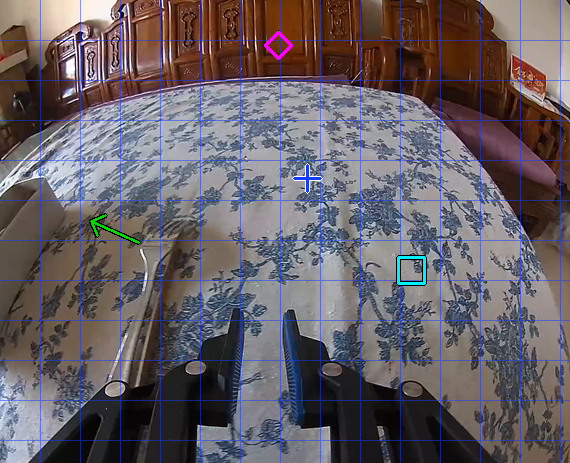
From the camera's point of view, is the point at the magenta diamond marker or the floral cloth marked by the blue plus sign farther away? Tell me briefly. Farther: the point at the magenta diamond marker
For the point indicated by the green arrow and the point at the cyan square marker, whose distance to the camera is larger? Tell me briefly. The point indicated by the green arrow, I'd say.
